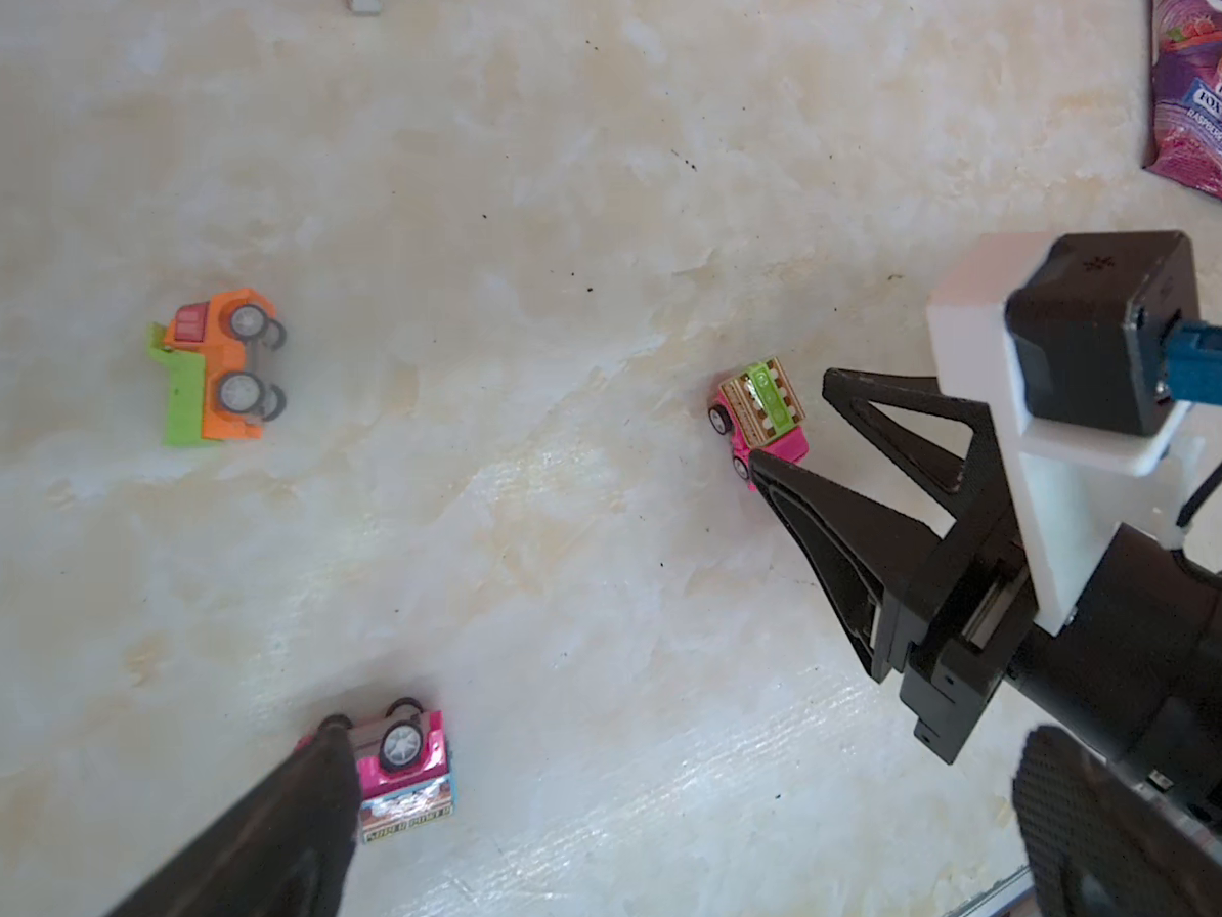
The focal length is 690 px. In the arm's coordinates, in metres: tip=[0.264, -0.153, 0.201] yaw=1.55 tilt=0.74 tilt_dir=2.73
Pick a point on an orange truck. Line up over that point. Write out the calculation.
Orange truck: at (219, 382)
Where the gripper would land: (522, 604)
Gap right in the picture ≈ -0.103 m
Gap up in the picture ≈ 0.072 m
Picture right, in the arm's axes = (cos(yaw), sin(yaw)) = (cos(1.55), sin(1.55)) = (0.021, 1.000)
Picture up, in the arm's axes = (-sin(yaw), cos(yaw)) = (-1.000, 0.021)
Move = gap right × picture right + gap up × picture up = -0.103 × (0.021, 1.000) + 0.072 × (-1.000, 0.021) = (-0.074, -0.101) m
New position = tip + move = (0.264, -0.153) + (-0.074, -0.101) = (0.190, -0.254) m
Distance to move = √((-0.074)² + (-0.101)²) = 0.125 m
Lined up before the move (within 0.02 m)? 0.125 ≥ 0.02, so no
